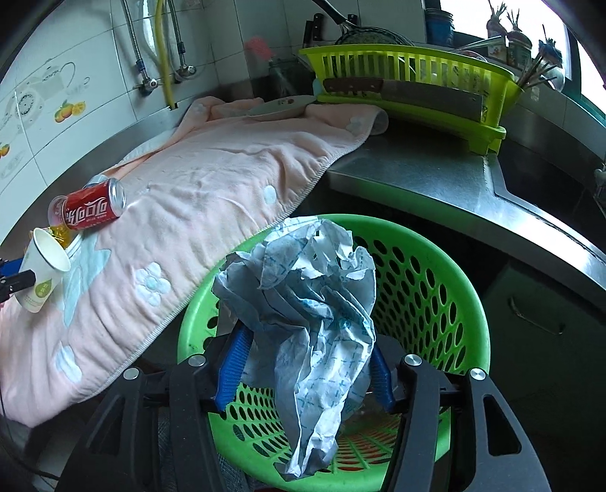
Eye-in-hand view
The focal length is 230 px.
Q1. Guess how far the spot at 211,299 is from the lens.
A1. 21.3 cm.

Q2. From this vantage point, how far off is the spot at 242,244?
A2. 24.4 cm.

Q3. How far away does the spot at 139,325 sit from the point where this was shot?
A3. 18.2 cm.

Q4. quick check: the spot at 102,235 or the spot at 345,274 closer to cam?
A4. The spot at 345,274.

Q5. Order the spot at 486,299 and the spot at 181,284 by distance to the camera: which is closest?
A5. The spot at 181,284.

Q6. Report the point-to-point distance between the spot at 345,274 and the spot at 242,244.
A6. 17.0 cm.

